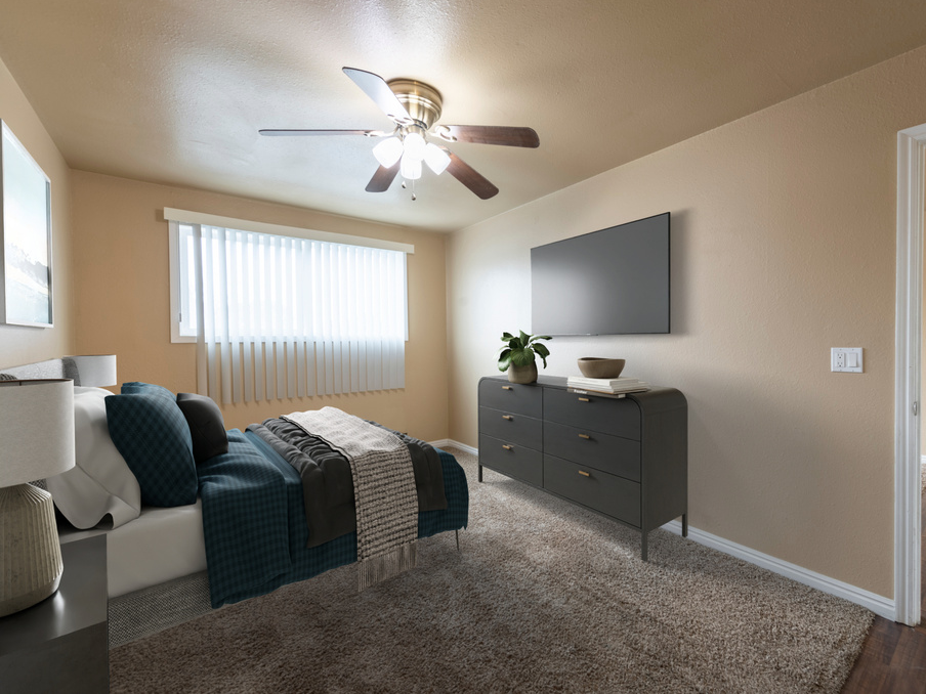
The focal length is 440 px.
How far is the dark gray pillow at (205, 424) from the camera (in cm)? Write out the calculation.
Edge pixels: (178, 392), (200, 464)
Physical size ≈ 36.1 cm
Size in the image = √((200 - 178)² + (464 - 392)²) = 75 px
Depth = focal length · physical size / size in the image = 440 · 36.1 / 75 = 211.8 cm
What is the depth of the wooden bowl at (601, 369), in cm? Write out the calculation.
Edge pixels: (577, 363), (624, 366)
Physical size ≈ 29.2 cm
Size in the image = √((624 - 577)² + (366 - 363)²) = 47 px
Depth = focal length · physical size / size in the image = 440 · 29.2 / 47 = 273.4 cm
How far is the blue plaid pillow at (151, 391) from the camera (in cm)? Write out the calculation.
Edge pixels: (120, 386), (176, 395)
Physical size ≈ 29.8 cm
Size in the image = √((176 - 120)² + (395 - 386)²) = 57 px
Depth = focal length · physical size / size in the image = 440 · 29.8 / 57 = 230.0 cm
